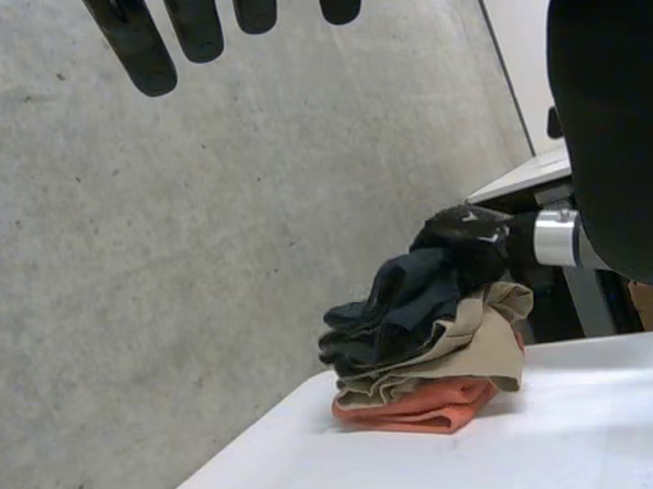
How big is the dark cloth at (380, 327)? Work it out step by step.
Real size ≈ 20.1 cm
Edge pixels: (334, 367), (454, 265)
Size in pixels = √((454 − 334)² + (367 − 265)²) = 157 px
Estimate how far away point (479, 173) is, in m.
1.961
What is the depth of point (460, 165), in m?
1.822
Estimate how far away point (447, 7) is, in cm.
218.7
